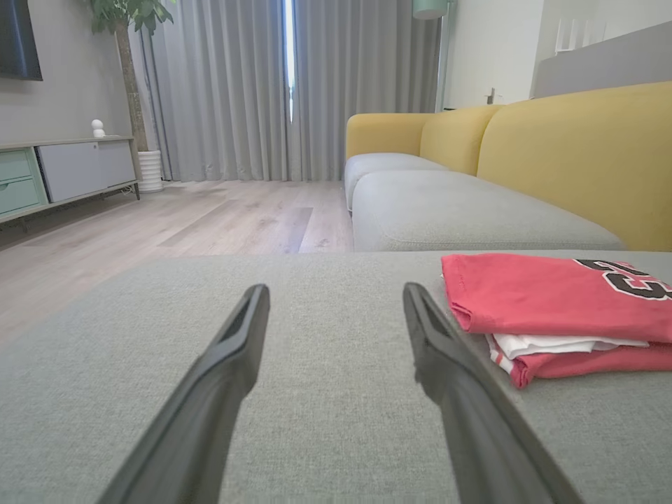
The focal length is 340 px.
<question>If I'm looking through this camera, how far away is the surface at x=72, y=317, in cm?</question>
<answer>Somewhere near 35.7 cm.</answer>
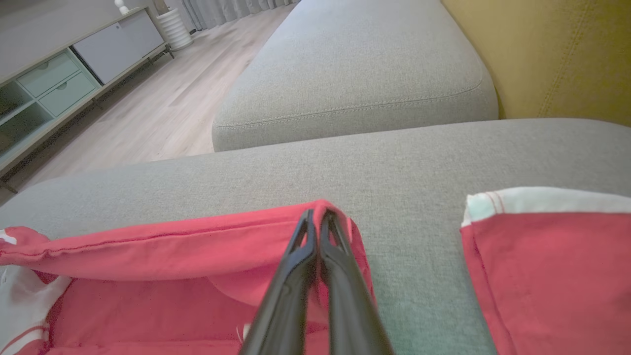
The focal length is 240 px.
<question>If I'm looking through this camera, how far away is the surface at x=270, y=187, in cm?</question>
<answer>Somewhere near 25.7 cm.</answer>
